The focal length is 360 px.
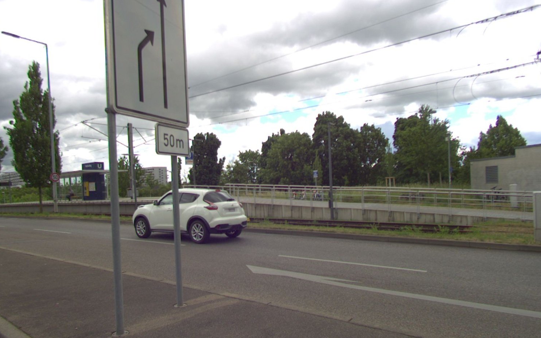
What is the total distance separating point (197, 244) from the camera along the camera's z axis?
991cm

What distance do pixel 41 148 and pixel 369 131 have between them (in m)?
38.8

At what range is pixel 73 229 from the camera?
14.8m

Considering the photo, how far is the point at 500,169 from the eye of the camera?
29.2 m

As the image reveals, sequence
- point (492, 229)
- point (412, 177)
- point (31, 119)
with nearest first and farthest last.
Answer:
point (492, 229) < point (31, 119) < point (412, 177)

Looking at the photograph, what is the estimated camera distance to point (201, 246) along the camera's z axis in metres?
9.52

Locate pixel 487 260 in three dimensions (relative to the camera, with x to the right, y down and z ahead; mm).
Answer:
(4228, 1755, 7395)

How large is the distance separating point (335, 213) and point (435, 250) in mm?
9593

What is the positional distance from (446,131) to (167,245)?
28.4m

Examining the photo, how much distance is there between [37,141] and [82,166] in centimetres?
1071

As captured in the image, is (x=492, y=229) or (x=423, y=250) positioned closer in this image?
(x=423, y=250)

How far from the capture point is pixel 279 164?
4346 centimetres

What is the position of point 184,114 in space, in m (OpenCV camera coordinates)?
(-1.04, -0.64, 4.31)

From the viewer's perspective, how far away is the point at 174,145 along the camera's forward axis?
411 cm

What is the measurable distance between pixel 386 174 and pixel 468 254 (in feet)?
119

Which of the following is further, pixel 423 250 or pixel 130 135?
pixel 130 135

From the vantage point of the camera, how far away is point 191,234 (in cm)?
1011

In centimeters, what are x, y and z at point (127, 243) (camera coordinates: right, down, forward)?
(-423, 214, 1035)

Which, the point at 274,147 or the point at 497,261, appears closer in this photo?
the point at 497,261

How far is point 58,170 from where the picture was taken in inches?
1002

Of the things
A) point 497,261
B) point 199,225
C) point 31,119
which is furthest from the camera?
point 31,119

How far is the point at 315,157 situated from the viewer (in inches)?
1755

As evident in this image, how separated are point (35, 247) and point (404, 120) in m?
43.0
